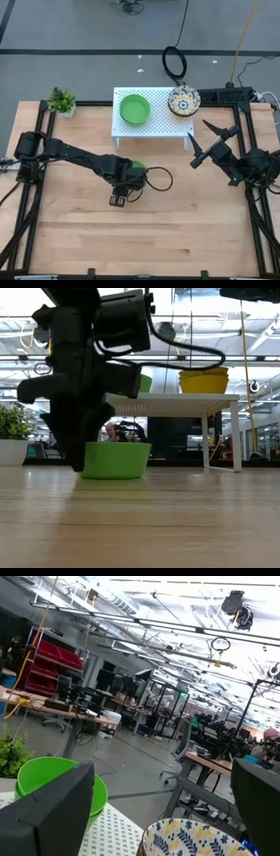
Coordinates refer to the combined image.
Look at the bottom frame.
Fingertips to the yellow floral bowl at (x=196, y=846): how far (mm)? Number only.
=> 237
